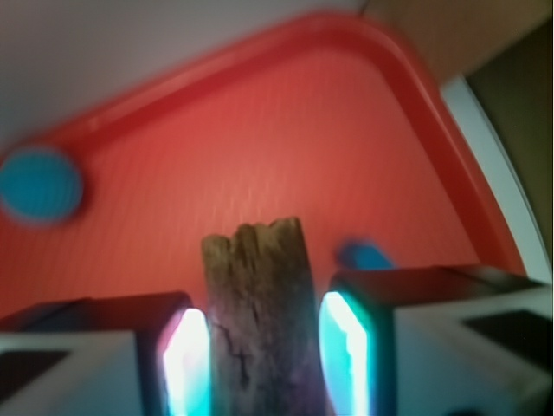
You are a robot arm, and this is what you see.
Guess how far the red tray near <286, 131> is from the lens. Reply in plain English. Answer: Looking through the camera, the red tray near <286, 131> is about 0.17 m away.
What is the Euclidean distance between the red tray near <286, 131> and the spot at <359, 198>? Reply in plain English. Answer: The estimated distance from the spot at <359, 198> to the red tray near <286, 131> is 0.06 m.
Work out how far the spot at <150, 218> is from the camera's viewpoint. Reply in plain English. Answer: The spot at <150, 218> has a depth from the camera of 0.17 m.
Compute the depth of the spot at <196, 242> in camera coordinates. Reply in plain English. Answer: In this image, the depth of the spot at <196, 242> is roughly 0.17 m.
How far off is the spot at <359, 198> from whoever took this picture? Reply in plain English. Answer: The depth at the spot at <359, 198> is 0.17 m.
